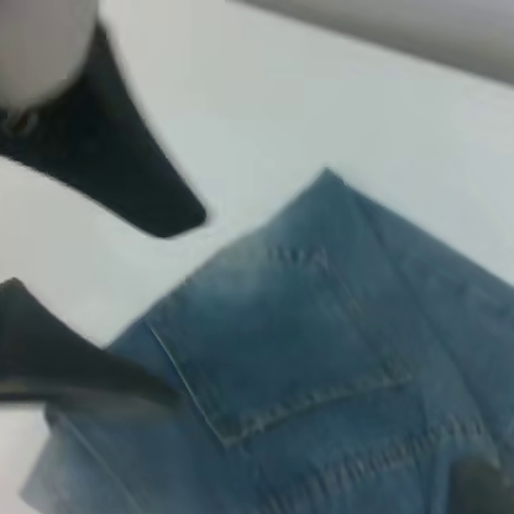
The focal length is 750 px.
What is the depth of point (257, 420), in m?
0.458
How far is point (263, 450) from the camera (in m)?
0.449
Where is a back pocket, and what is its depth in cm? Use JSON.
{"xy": [269, 340], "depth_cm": 47.7}
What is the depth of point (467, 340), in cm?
45.2
